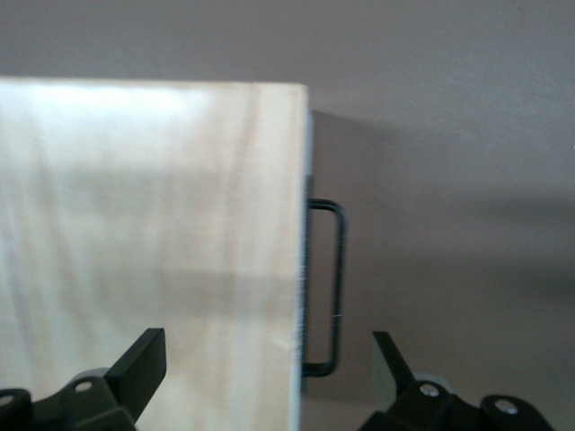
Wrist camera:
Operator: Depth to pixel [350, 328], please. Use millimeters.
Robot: 487
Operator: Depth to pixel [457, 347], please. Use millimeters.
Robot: 479
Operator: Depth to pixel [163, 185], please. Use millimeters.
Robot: 242
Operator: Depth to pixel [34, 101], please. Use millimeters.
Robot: 237
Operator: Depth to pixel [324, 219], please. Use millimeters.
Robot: 459
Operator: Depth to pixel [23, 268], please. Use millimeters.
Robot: 268
